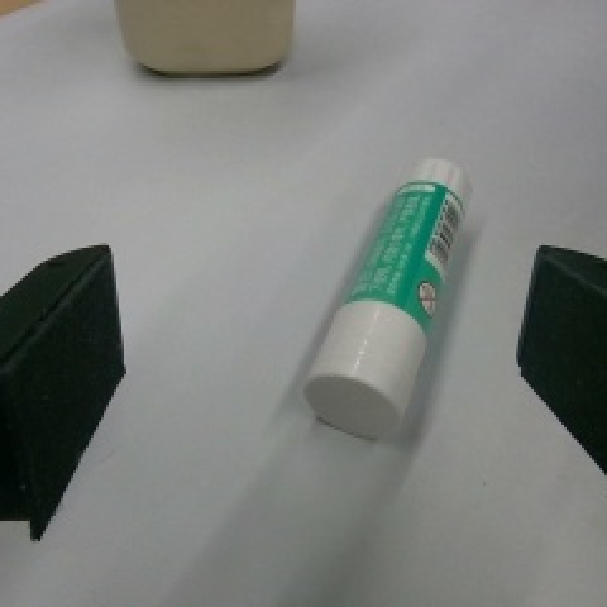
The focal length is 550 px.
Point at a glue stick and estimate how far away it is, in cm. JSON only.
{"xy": [367, 362], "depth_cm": 13.2}
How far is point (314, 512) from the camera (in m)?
0.13
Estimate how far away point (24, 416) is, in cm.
7.2
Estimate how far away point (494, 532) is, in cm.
12.9
